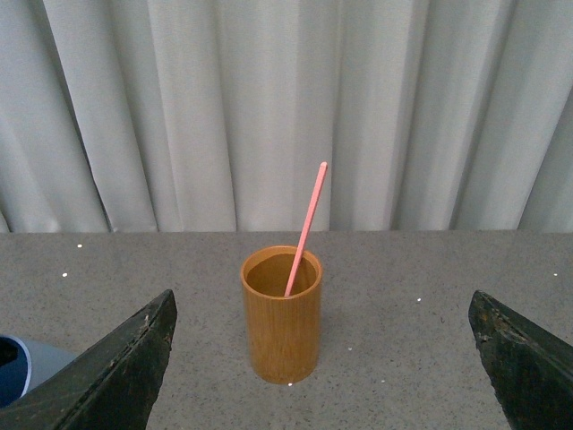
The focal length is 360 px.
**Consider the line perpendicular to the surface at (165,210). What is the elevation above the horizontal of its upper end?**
4 degrees

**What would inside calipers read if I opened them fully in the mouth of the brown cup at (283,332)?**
0.074 meters

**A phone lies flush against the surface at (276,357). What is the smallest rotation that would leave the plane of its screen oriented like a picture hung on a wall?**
1 degree

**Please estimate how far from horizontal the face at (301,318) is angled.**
88 degrees

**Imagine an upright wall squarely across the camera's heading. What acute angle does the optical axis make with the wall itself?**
60 degrees

